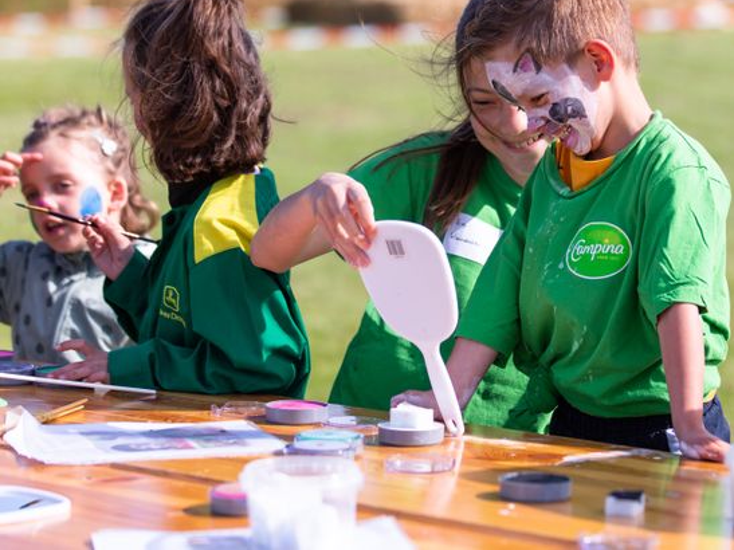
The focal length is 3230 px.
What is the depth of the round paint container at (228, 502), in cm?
510.7
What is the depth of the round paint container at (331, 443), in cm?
590.4
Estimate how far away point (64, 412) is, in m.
6.613
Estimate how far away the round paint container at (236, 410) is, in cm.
674.0
